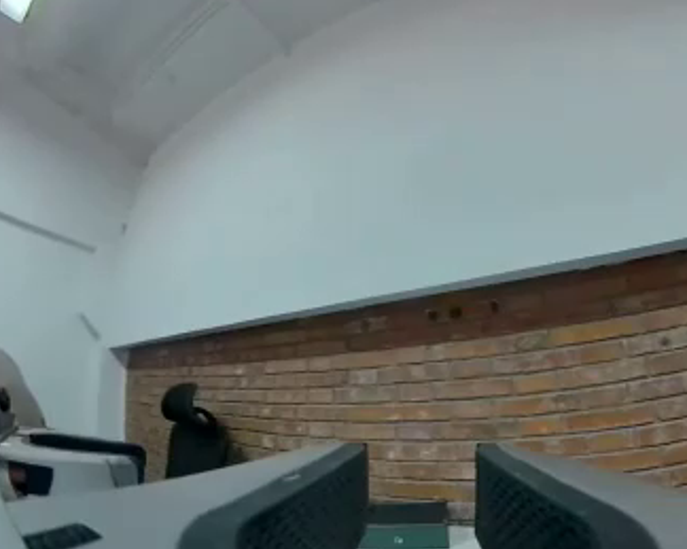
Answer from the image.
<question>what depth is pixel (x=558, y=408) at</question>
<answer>0.68 metres</answer>
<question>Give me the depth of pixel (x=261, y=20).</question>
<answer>1.76 metres</answer>
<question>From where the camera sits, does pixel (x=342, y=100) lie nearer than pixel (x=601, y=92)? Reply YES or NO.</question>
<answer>NO</answer>
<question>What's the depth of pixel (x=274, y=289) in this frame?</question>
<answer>1.22 metres</answer>
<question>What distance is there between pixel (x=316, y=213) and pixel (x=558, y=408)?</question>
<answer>1.02 metres</answer>
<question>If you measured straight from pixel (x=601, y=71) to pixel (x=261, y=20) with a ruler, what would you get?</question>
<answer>1.93 metres</answer>
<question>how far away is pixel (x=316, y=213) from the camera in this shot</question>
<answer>1.21 metres</answer>
